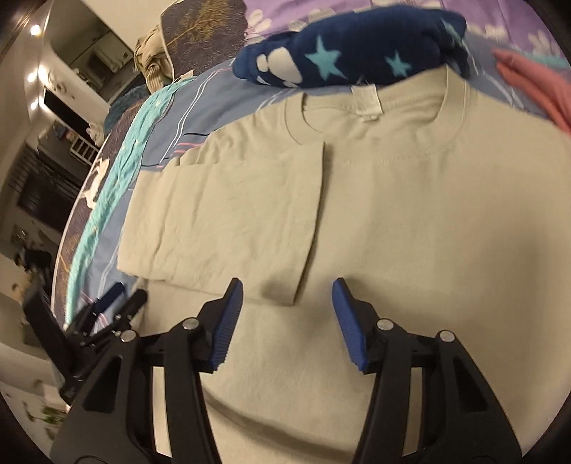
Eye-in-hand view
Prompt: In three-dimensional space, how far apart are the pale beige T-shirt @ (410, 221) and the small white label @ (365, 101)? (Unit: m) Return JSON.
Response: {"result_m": 0.124}

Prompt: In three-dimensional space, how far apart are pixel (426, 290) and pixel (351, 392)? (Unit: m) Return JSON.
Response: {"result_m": 0.070}

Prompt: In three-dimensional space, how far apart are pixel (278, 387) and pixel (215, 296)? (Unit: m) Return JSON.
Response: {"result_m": 0.084}

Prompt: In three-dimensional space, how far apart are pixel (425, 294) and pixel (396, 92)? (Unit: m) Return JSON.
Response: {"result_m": 0.168}

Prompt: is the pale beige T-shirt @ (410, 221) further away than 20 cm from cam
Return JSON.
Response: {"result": false}

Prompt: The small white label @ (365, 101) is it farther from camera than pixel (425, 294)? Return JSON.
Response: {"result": true}

